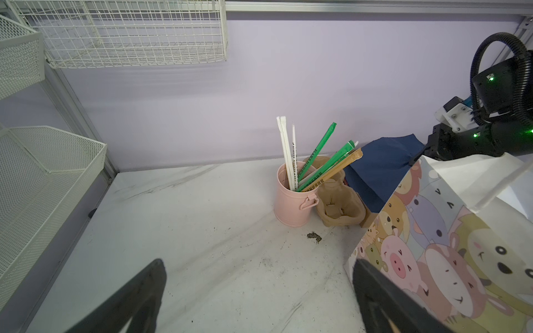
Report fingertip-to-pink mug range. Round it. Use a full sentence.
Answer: From the fingertips, the distance to the pink mug comes to 31 cm.
